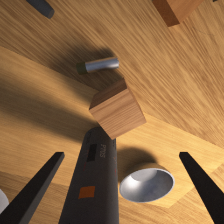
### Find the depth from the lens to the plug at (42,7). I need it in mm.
About 132 mm.

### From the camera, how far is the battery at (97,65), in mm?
Estimated at 154 mm.

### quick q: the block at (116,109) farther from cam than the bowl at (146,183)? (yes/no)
no

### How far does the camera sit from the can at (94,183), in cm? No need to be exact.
12 cm or so.

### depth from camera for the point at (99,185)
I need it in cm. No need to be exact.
About 12 cm.

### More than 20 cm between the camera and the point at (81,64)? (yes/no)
no

